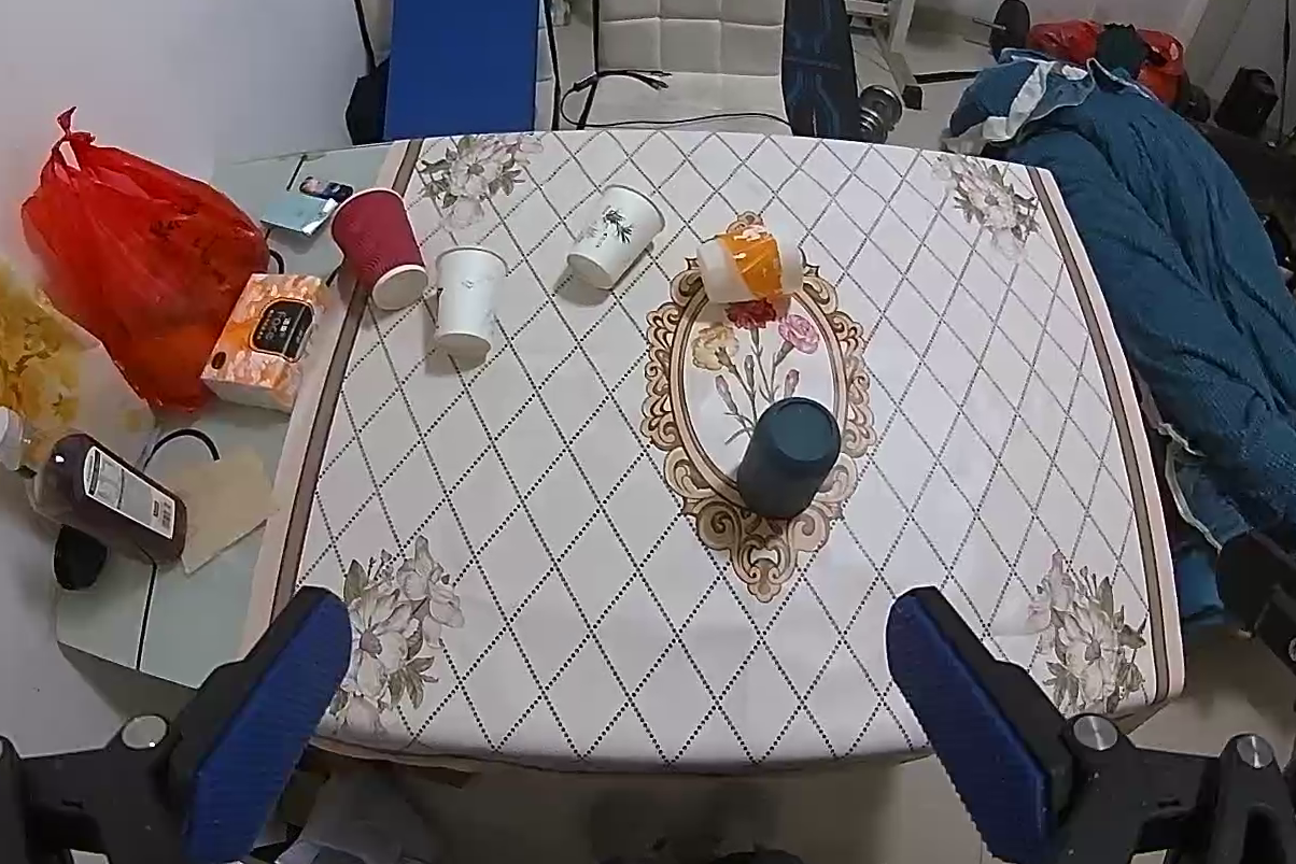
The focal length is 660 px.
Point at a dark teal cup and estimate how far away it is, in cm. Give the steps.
Position in the image: (790, 454)
Edges: (748, 442), (827, 476)
Size in pixels = √((827 - 748)² + (476 - 442)²) = 86 px
True size ≈ 6.3 cm
Distance from the camera = focal length · true size / size in pixels = 660 · 6.3 / 86 = 48.3 cm
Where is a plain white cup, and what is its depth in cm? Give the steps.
Position in the image: (465, 300)
Edges: (469, 356), (472, 247)
Size in pixels = √((472 - 469)² + (356 - 247)²) = 109 px
True size ≈ 10.3 cm
Distance from the camera = focal length · true size / size in pixels = 660 · 10.3 / 109 = 62.4 cm
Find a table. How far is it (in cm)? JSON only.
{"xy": [986, 420], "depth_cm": 56.2}
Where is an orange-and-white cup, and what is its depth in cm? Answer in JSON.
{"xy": [745, 269], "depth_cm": 57.8}
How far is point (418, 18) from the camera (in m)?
1.077
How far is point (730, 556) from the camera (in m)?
0.518
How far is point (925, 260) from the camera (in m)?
0.655
